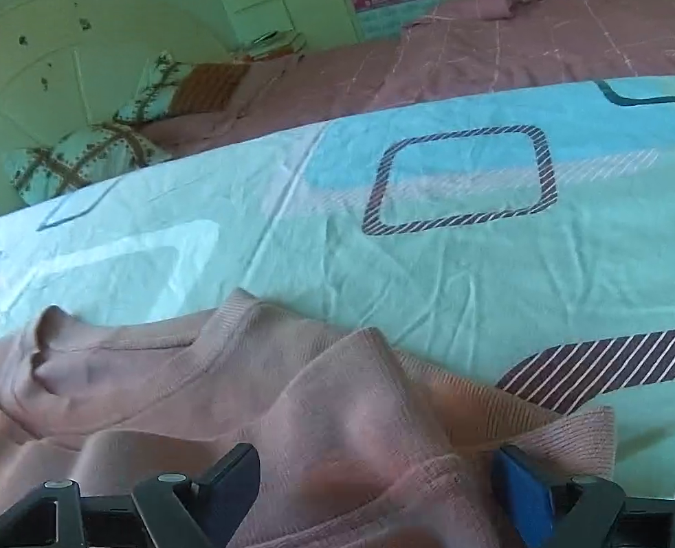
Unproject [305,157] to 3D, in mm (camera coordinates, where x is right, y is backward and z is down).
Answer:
(-24, -371, -86)

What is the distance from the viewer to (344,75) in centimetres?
146.5

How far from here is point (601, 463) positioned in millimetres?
121

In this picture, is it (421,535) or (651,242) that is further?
(651,242)

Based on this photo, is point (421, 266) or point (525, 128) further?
point (525, 128)

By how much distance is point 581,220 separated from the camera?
0.22 meters

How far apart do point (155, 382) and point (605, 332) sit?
0.646 feet

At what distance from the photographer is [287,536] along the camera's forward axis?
0.13 metres

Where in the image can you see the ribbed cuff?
(577, 433)

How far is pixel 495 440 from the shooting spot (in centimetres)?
14.5

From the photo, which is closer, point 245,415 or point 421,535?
point 421,535

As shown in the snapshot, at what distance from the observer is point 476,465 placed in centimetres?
12.5

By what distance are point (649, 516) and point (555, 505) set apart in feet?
0.06

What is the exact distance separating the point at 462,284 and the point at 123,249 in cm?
26.8

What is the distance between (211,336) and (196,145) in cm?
125.7

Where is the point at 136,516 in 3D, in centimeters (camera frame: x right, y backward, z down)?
(-3.7, -7.9, 4.2)

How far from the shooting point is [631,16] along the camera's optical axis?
1.09 m

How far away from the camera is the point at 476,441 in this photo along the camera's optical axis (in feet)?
0.48
